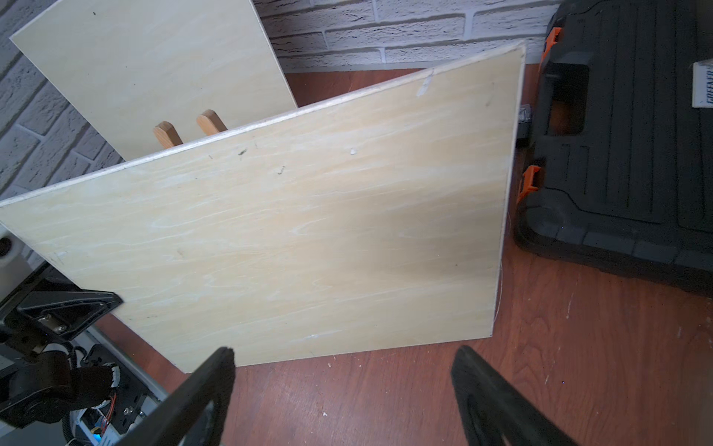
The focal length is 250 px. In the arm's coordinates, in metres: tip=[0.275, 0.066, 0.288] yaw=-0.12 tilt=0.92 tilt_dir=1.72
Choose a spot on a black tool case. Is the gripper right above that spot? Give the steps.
Black tool case: pixel (624, 135)
Going straight down, the gripper lands at: (416, 344)
Offset right in the picture ≈ 0.248 m
Offset up in the picture ≈ 0.196 m
Picture right, in the arm's axes = (cos(yaw), sin(yaw)) = (cos(-0.12), sin(-0.12)) = (0.993, -0.120)
Picture up, in the arm's axes = (-sin(yaw), cos(yaw)) = (0.120, 0.993)
Move = offset right × picture right + offset up × picture up = 0.248 × (0.993, -0.120) + 0.196 × (0.120, 0.993) = (0.270, 0.165) m
Target = tip + move = (0.275, 0.066) + (0.270, 0.165) = (0.545, 0.231) m
Distance to move = √(0.270² + 0.165²) = 0.316 m
Lined up (within 0.02 m)? 0.316 ≥ 0.02, so no
